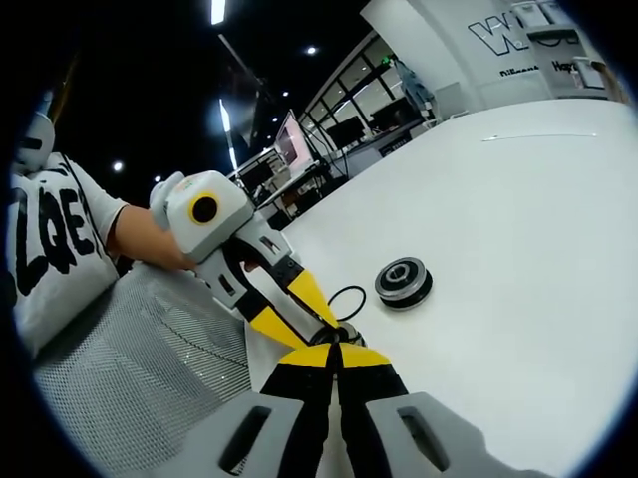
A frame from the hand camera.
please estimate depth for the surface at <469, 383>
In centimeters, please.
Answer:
7.4
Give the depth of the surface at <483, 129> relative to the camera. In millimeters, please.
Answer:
404
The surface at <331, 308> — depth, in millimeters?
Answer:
204
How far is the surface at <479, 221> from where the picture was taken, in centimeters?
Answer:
17.0
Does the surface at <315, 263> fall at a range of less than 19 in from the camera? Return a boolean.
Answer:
True
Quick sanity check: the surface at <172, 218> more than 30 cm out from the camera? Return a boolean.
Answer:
False
